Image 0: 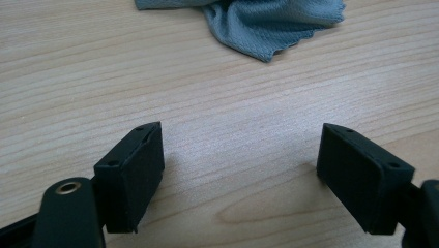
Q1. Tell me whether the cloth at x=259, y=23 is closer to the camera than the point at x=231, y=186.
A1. no

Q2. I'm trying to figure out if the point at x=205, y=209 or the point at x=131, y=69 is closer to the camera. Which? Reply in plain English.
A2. Of the point at x=131, y=69 and the point at x=205, y=209, the one nearer the lens is the point at x=205, y=209.

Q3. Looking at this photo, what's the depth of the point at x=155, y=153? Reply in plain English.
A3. The distance from the camera to the point at x=155, y=153 is 8.2 cm.

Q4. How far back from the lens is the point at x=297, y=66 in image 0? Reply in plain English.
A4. The distance between the lens and the point at x=297, y=66 in image 0 is 13.6 cm.

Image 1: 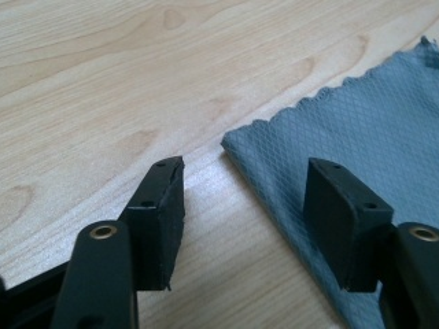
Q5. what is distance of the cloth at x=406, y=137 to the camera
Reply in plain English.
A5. The cloth at x=406, y=137 appears at a camera distance of 12.6 cm.

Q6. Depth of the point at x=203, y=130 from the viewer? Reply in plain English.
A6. The point at x=203, y=130 lies at roughly 12.5 cm from the camera.

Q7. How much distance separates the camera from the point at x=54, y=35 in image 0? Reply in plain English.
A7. The depth of the point at x=54, y=35 in image 0 is 14.9 cm.

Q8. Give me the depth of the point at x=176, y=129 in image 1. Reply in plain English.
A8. From where the picture was taken, the point at x=176, y=129 in image 1 is about 12.5 cm away.

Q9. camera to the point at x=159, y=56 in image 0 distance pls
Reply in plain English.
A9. The point at x=159, y=56 in image 0 is at a depth of 14.0 cm.

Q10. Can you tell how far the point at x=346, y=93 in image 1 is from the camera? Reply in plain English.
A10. The depth at the point at x=346, y=93 in image 1 is 13.5 cm.

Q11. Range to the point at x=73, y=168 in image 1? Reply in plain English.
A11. The depth of the point at x=73, y=168 in image 1 is 11.6 cm.

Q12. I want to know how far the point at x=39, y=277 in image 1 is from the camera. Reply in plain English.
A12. From where the picture was taken, the point at x=39, y=277 in image 1 is about 6.2 cm away.

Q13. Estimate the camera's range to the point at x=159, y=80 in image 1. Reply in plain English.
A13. From the lens, the point at x=159, y=80 in image 1 is about 13.6 cm away.

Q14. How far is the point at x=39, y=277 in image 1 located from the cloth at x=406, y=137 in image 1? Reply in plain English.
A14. Taking depth into account, the point at x=39, y=277 in image 1 and the cloth at x=406, y=137 in image 1 are 13.9 cm apart.

